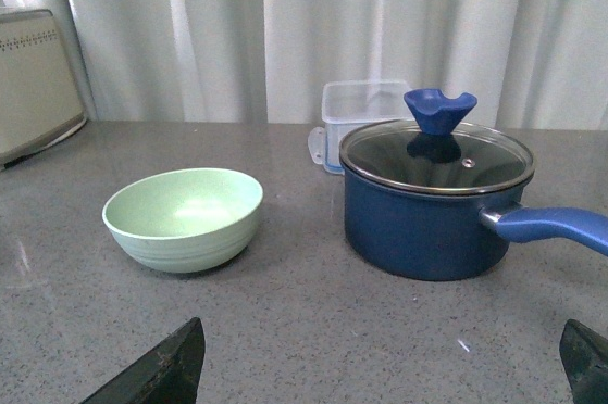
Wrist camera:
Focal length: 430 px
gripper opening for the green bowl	0.12 metres
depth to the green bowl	0.43 metres
